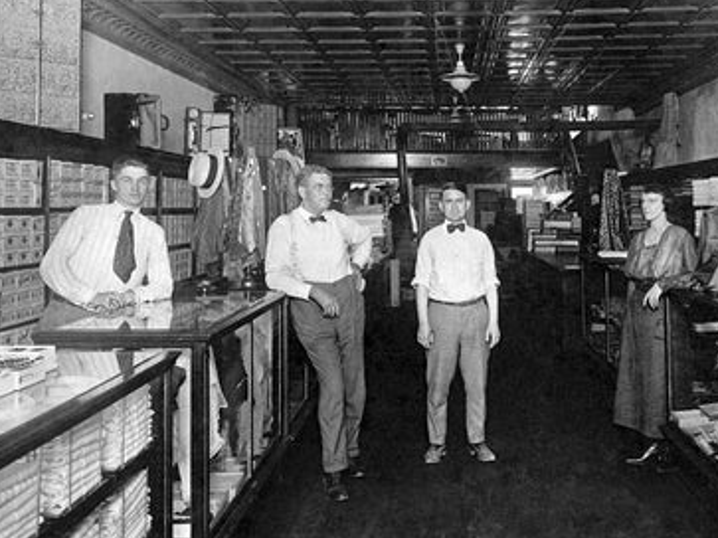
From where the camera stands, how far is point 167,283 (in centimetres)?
426

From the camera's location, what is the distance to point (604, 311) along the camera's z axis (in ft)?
25.3

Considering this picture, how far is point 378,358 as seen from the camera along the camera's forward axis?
8.32 meters

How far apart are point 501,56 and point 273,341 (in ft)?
18.5

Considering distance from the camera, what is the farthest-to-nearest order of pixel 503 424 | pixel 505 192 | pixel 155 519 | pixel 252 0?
pixel 505 192 → pixel 252 0 → pixel 503 424 → pixel 155 519

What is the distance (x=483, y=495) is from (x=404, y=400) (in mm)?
2423

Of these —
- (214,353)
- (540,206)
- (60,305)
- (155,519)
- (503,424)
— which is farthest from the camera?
(540,206)

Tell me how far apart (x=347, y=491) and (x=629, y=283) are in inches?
83.6

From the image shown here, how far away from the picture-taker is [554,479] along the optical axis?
4.29 meters

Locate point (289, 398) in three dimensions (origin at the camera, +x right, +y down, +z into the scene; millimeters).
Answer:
(-424, 805, 5222)

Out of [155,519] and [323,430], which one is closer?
[155,519]

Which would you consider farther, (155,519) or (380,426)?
(380,426)

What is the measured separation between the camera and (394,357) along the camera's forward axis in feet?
27.7

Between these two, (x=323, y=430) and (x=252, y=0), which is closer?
(x=323, y=430)

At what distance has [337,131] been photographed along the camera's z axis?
14332 mm

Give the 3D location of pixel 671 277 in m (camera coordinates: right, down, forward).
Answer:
(1.72, 0.05, 4.48)

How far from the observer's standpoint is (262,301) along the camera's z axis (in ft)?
13.4

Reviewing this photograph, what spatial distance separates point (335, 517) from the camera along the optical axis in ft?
12.6

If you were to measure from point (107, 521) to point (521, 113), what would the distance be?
12515mm

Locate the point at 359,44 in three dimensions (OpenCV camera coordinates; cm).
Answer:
(1, -222, 849)

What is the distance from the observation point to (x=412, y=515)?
3.81 metres

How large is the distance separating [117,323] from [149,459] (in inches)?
30.6

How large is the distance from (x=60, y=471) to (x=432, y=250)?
2917 mm
